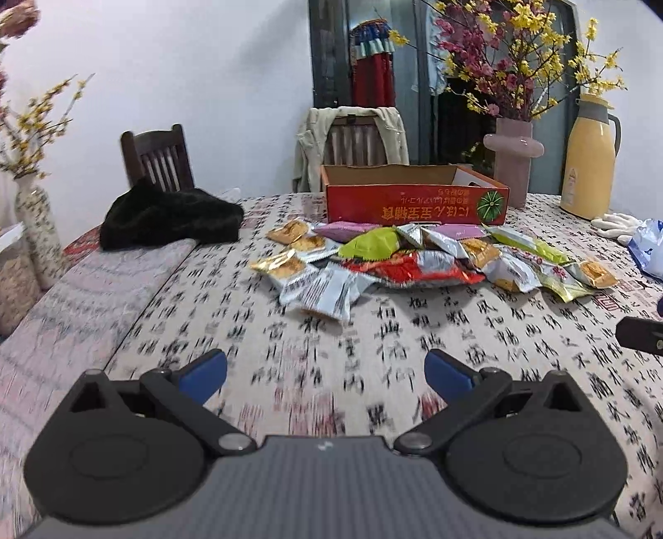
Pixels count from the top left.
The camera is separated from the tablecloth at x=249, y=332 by 10.6 inches.
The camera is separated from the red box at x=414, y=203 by 18.5 inches.
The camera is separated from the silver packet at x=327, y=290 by 11.3 inches.
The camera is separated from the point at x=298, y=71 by 64.8 inches.
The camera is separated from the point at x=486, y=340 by 9.5 inches.
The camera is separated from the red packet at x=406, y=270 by 11.8 inches.
